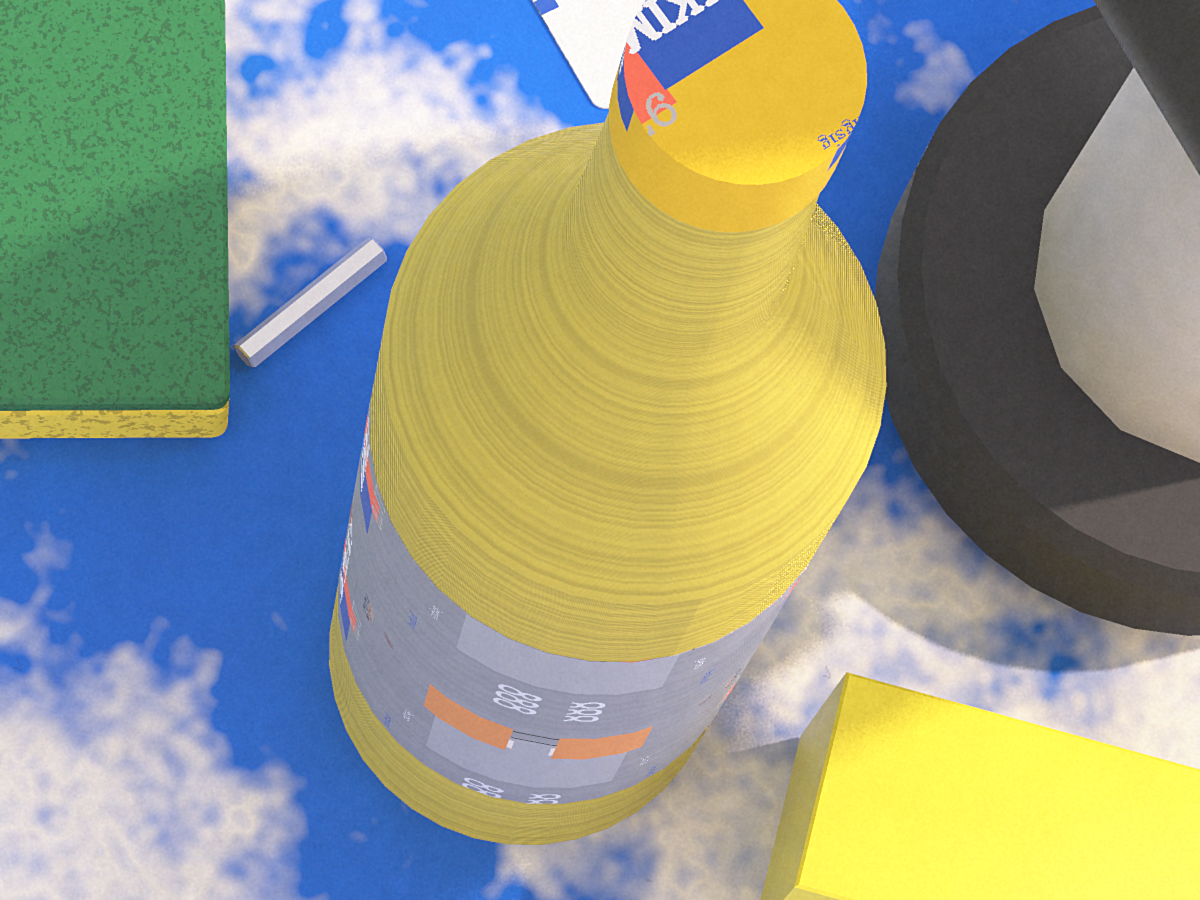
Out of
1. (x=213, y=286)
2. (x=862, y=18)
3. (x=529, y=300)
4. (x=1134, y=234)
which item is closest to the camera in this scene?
(x=529, y=300)

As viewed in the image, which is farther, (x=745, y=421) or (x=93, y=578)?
(x=93, y=578)

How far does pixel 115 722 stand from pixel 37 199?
10.1 centimetres

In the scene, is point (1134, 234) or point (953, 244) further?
point (953, 244)

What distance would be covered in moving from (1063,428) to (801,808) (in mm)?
91

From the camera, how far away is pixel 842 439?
1.907 ft

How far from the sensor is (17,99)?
2.512 ft

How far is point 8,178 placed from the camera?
2.496 feet

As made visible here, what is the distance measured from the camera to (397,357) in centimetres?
58.5

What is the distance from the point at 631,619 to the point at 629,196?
10.6cm

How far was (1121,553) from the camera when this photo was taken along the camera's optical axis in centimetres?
75.3

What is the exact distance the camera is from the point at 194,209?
763 millimetres

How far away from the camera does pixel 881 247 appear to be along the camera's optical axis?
80.3 cm

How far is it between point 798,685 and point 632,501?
0.217 meters

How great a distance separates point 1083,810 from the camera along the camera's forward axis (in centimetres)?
71.7

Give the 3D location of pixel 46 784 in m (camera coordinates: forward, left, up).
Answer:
(0.754, 0.105, -0.064)

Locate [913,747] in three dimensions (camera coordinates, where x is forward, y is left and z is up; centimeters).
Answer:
(71.7, -5.7, -5.4)
